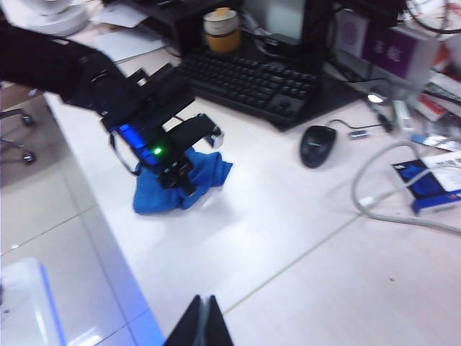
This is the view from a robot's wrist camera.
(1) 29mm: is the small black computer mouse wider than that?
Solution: Yes
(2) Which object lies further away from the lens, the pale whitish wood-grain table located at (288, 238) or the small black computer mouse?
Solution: The small black computer mouse
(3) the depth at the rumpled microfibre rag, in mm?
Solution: 554mm
